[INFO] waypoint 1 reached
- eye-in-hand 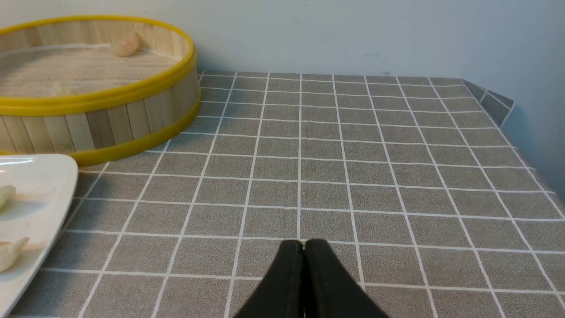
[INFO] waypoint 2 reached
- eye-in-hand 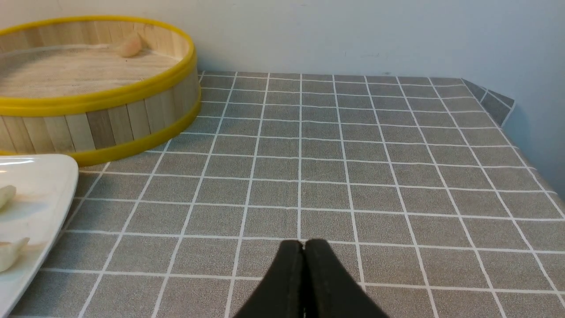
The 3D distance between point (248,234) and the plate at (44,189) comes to 18 centimeters.
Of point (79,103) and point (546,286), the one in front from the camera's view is point (546,286).
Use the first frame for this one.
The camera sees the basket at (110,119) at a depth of 38 centimeters.
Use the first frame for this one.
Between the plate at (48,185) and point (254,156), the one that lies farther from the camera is point (254,156).
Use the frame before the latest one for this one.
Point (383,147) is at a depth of 42 centimeters.
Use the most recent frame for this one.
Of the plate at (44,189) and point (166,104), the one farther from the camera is point (166,104).
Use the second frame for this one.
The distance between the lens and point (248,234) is 32 centimeters.
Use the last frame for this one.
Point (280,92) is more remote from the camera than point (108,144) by 14 centimeters.
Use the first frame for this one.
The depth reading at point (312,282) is 9 centimeters.
